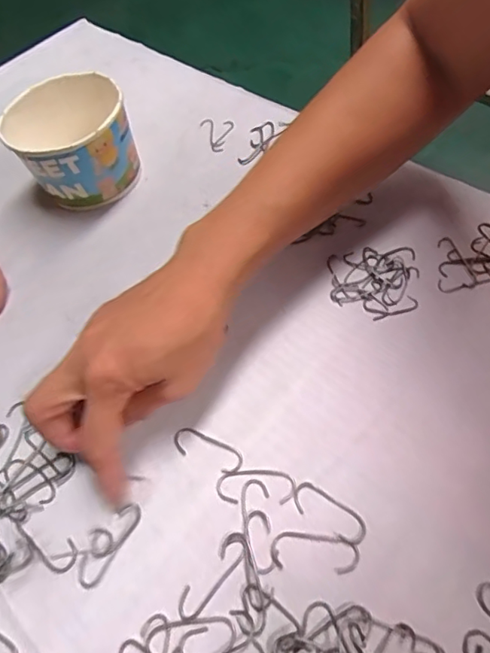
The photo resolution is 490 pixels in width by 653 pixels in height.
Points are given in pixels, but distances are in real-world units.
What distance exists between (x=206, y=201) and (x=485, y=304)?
0.726 ft

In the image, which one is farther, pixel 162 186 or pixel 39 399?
pixel 162 186

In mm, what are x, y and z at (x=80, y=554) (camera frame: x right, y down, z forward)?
(-83, 113, 312)

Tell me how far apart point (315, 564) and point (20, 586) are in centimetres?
15.0

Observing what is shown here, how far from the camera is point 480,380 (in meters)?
0.313

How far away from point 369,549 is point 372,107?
0.240 meters

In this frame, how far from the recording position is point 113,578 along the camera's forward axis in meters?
0.305

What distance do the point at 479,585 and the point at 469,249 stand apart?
7.85 inches

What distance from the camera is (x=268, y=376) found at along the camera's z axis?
336 millimetres

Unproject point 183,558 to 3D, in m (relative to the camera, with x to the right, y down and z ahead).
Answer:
(-0.029, 0.113, 0.303)

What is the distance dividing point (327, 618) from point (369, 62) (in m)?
0.299

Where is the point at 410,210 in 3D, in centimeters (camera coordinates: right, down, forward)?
(12.6, -9.0, 37.6)

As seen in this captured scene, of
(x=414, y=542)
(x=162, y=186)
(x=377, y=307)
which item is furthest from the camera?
(x=162, y=186)

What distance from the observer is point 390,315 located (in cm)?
34.3

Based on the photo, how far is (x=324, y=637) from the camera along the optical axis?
277mm

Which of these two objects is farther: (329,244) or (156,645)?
(329,244)

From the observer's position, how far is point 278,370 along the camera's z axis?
1.106 ft

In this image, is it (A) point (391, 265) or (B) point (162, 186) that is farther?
(B) point (162, 186)

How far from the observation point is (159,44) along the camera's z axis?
223.1 centimetres

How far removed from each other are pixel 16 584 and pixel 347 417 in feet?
0.627

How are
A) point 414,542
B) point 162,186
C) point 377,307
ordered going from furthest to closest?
1. point 162,186
2. point 377,307
3. point 414,542

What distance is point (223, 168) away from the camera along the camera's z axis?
0.424m

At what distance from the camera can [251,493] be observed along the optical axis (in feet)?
1.019
